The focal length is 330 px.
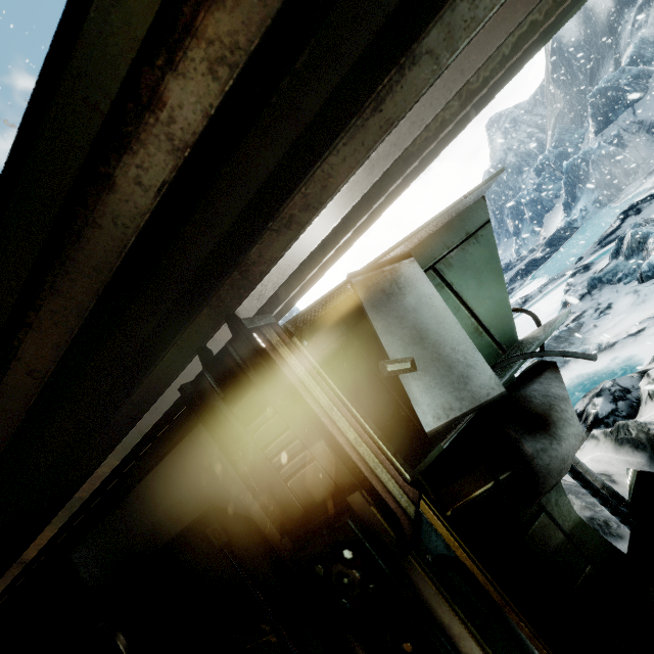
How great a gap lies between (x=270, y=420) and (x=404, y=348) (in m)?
0.54

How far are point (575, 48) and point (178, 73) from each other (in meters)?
71.4

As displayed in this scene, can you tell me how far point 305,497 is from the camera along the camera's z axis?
841mm

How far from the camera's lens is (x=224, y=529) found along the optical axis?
3.88ft

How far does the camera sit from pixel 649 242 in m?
10.2

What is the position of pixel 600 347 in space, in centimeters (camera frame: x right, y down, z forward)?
(679, 52, 812)

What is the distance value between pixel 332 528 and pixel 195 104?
36.1 inches

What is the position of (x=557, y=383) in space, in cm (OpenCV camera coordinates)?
(96, 24, 137)

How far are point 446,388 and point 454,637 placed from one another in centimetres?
64

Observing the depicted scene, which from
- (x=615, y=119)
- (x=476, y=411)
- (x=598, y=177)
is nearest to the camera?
(x=476, y=411)

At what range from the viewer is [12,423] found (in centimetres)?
104

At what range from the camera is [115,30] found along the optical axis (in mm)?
537

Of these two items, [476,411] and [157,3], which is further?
[476,411]

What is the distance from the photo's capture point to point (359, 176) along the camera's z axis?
2.48 feet

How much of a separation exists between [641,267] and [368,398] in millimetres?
12952

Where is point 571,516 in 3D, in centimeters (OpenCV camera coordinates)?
(95, 73, 127)

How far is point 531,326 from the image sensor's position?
15719 millimetres

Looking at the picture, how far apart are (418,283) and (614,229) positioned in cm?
2262

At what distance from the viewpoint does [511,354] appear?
1.35m

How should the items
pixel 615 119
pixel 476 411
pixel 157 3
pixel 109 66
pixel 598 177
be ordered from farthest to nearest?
pixel 615 119 > pixel 598 177 > pixel 476 411 > pixel 109 66 > pixel 157 3

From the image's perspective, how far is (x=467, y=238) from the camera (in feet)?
5.12

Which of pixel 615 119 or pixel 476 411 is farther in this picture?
pixel 615 119

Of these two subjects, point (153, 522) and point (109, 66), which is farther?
point (153, 522)
